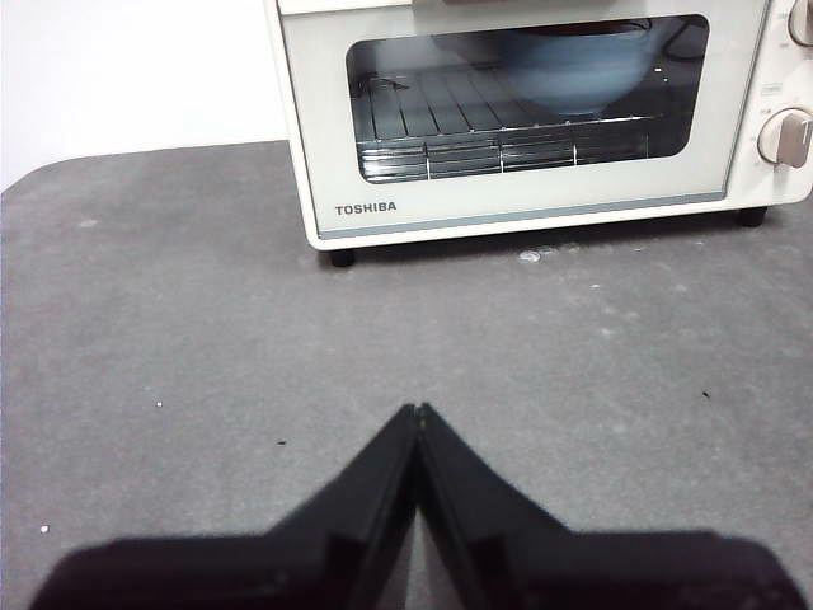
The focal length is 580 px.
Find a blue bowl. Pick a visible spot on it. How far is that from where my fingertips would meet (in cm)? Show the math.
Where the fingertips would meet: at (420, 444), depth ≈ 12.3 cm
Blue bowl: at (574, 75), depth ≈ 35.9 cm
Ahead = object depth - fingertip depth = 35.9 - 12.3 = 23.6 cm
Right of the fingertips ≈ 9.7 cm
Down from the fingertips ≈ -17.2 cm
Straight-line distance = sqrt(ahead^2 + right^2 + down^2) = sqrt(23.6^2 + 9.7^2 + (-17.2)^2) = 30.8 cm
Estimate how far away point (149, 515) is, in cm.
25.6
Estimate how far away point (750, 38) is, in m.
0.352
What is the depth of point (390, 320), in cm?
37.2
